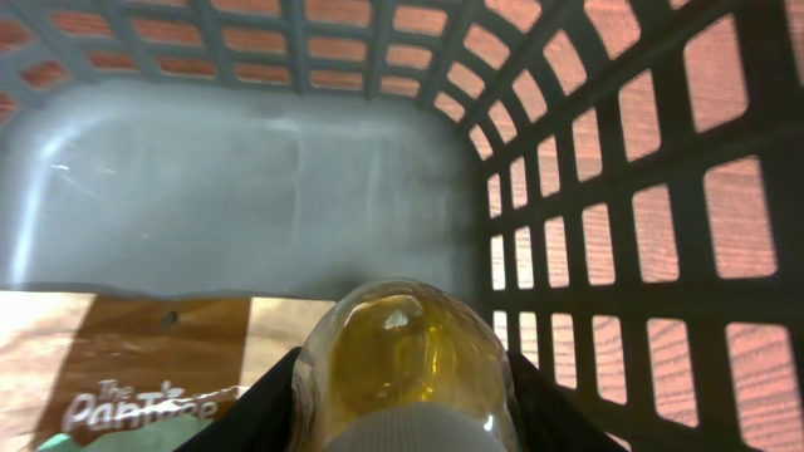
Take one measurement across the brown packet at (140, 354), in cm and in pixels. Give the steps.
True size ≈ 5.6 cm
Edge pixels: (139, 427), (142, 299)
Size in pixels = sqrt((142 - 139)^2 + (427 - 299)^2) = 128 px
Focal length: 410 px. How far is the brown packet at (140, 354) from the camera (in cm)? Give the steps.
Depth = focal length * true size / size in pixels = 410 * 5.6 / 128 = 17.9 cm
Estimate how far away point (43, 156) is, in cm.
19.3
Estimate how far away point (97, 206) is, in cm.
19.6
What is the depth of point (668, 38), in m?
0.106
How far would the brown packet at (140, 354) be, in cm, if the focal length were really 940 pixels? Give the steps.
Depth = focal length * true size / size in pixels = 940 * 5.6 / 128 = 41.1 cm
